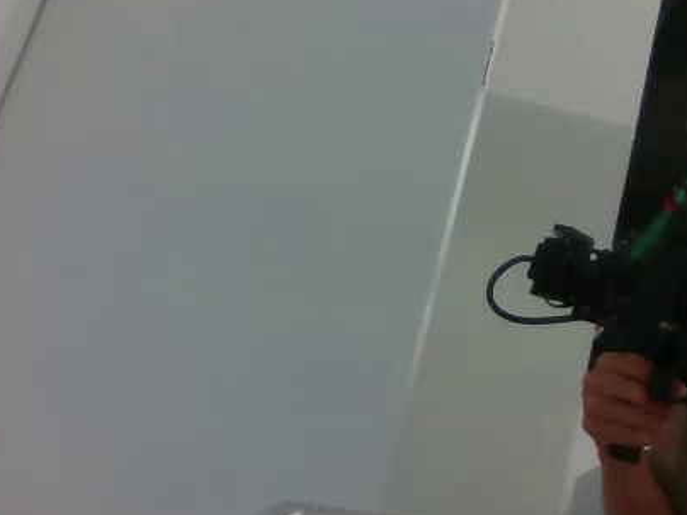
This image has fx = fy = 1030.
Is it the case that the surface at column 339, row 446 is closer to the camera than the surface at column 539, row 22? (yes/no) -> Yes.
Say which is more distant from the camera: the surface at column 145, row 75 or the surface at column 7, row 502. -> Farther: the surface at column 145, row 75
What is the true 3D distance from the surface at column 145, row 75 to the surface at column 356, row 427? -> It comes to 13.9 inches.
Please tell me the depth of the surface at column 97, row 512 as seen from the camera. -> It's about 30.2 inches away.
